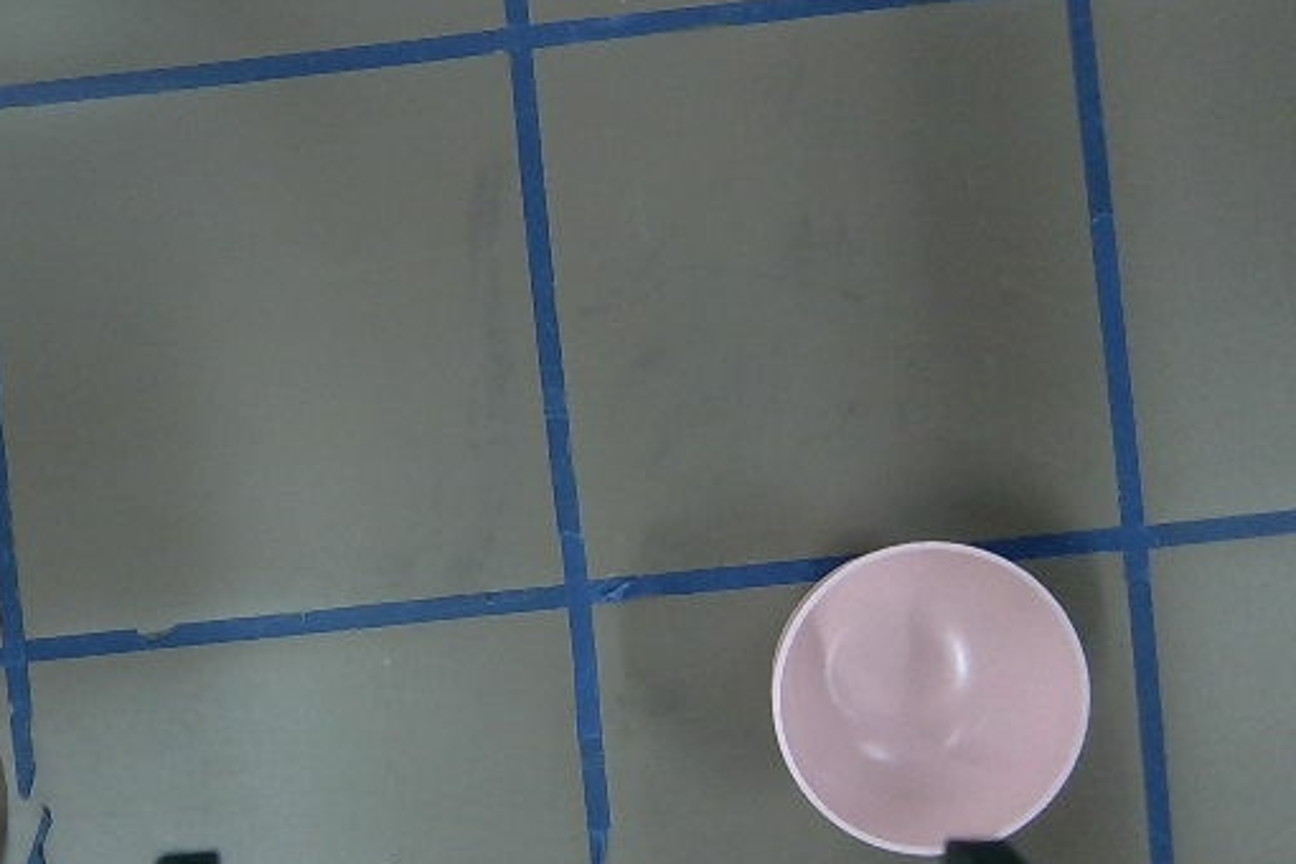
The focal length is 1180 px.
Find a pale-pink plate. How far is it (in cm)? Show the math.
Location: (931, 667)
Edges: (779, 731), (1083, 661)
Apparent size = sqrt((1083 - 779)**2 + (731 - 661)**2) = 312 px
Real size ~ 12.0 cm
Distance = focal length * real size / apparent size = 1180 * 12.0 / 312 = 45.4 cm
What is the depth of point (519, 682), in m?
0.500
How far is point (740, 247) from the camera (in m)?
0.497
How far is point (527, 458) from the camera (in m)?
0.500
